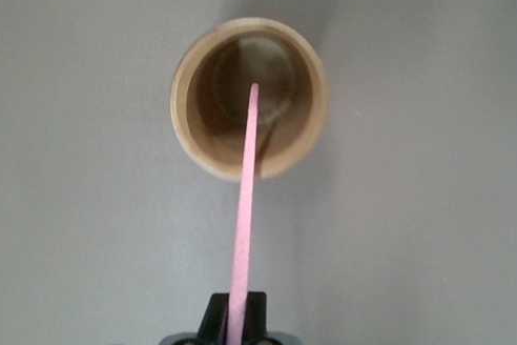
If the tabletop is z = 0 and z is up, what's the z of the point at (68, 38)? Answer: It's 0 centimetres up.
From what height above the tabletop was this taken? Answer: It's 33 centimetres up.
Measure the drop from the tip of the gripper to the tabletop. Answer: I'd estimate 19 centimetres.
